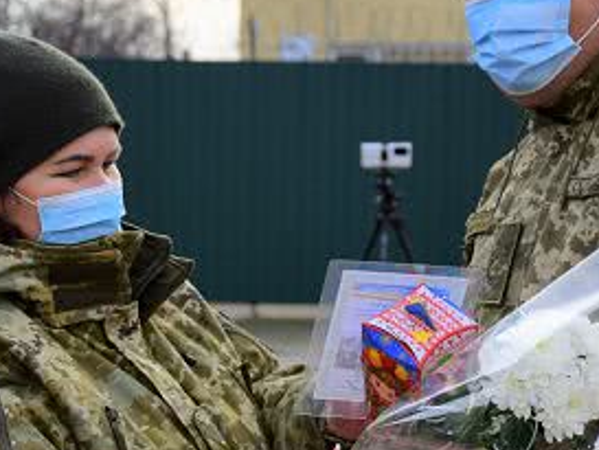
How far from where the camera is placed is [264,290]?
18.0 meters

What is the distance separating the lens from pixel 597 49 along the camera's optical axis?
2987mm

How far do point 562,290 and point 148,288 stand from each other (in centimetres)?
62

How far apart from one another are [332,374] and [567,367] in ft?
1.22

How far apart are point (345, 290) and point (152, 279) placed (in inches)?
11.7

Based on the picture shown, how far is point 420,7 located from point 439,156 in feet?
20.0

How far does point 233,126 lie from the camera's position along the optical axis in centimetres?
1795

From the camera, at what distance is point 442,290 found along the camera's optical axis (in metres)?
2.67

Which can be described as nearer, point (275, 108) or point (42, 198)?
point (42, 198)

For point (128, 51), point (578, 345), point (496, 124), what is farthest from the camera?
point (128, 51)

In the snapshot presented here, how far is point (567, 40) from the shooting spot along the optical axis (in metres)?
2.97

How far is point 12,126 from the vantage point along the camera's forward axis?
2.63 meters

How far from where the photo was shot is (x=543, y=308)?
99.5 inches

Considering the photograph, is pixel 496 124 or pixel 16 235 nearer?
pixel 16 235

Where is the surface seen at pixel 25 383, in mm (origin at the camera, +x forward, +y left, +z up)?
(2505, 356, -205)

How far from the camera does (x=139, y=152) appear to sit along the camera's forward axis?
18144 millimetres

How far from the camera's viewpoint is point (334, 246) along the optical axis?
17.8 m

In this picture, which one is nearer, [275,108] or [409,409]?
[409,409]

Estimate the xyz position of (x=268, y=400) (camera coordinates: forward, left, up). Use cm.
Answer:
(291, 5, -27)

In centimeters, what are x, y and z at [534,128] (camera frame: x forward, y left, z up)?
(318, -39, 16)

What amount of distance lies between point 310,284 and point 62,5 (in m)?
24.9

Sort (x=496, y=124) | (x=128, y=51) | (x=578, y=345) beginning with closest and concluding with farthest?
(x=578, y=345) → (x=496, y=124) → (x=128, y=51)

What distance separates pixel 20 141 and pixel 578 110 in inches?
35.3
